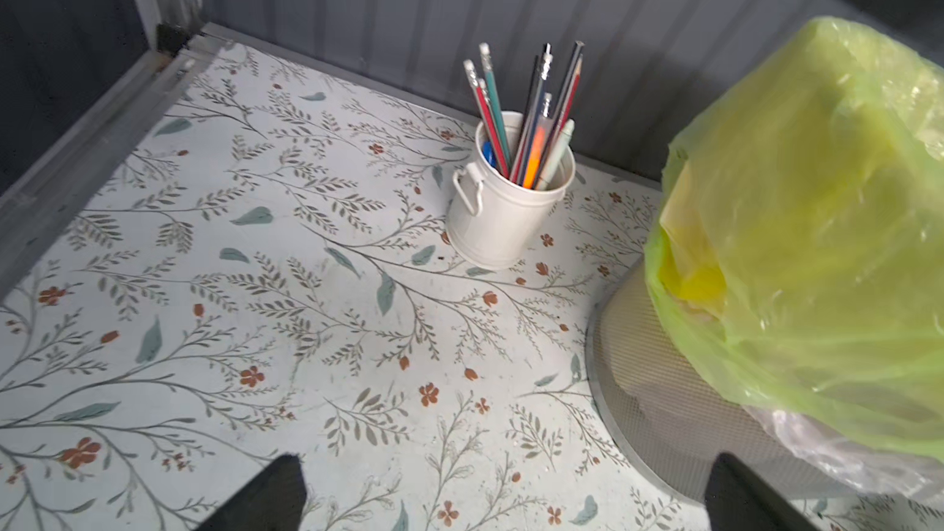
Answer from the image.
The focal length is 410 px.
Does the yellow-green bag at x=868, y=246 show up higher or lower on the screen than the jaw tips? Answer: Higher
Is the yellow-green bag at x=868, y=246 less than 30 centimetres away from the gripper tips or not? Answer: Yes
